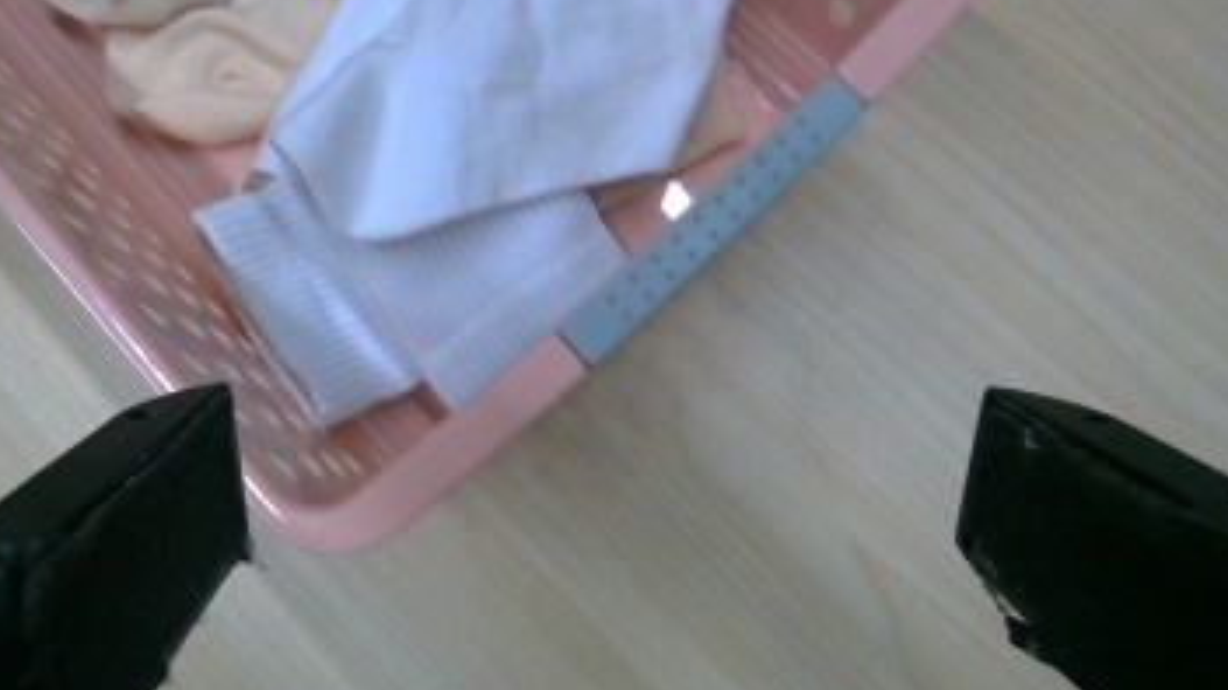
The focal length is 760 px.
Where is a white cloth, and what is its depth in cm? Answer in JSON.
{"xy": [502, 92], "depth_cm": 21.7}
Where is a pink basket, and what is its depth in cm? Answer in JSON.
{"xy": [848, 5], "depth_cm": 21.7}
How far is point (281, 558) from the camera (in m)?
0.22
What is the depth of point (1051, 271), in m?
0.23
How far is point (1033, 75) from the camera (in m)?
0.24
